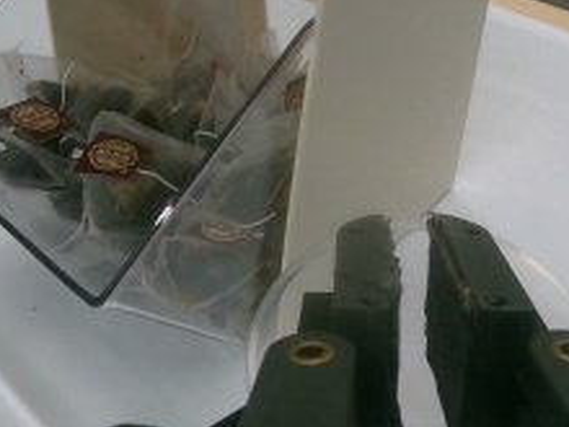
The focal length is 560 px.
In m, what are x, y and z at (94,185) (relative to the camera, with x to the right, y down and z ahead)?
(-0.062, -0.009, 0.194)

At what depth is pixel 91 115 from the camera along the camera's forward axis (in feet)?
0.711

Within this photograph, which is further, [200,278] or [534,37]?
[534,37]

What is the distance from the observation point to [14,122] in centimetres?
20.6

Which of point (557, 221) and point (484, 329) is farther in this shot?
point (557, 221)

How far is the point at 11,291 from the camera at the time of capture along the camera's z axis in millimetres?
247

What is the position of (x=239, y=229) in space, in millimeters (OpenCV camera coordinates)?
(-14, 5, 183)

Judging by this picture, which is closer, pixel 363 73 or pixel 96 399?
pixel 363 73

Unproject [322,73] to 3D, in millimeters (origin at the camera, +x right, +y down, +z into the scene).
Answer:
(10, -37, 151)

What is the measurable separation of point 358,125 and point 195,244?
0.206 feet

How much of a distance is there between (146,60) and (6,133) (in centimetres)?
7.3

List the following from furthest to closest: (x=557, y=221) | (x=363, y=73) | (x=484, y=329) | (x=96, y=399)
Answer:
1. (x=557, y=221)
2. (x=96, y=399)
3. (x=363, y=73)
4. (x=484, y=329)

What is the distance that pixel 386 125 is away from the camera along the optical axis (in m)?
0.191

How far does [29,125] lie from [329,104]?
0.364 ft

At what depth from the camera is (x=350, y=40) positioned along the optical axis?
153 millimetres

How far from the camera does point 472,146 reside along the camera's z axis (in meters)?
0.294

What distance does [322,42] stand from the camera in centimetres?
14.5

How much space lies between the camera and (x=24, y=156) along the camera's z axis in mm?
200

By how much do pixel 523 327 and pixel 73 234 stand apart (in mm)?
158

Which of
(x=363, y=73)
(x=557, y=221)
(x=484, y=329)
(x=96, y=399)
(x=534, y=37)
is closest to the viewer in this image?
(x=484, y=329)

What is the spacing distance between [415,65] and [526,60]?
0.680 feet

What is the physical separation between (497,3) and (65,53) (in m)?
0.339

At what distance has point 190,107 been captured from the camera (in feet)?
0.771
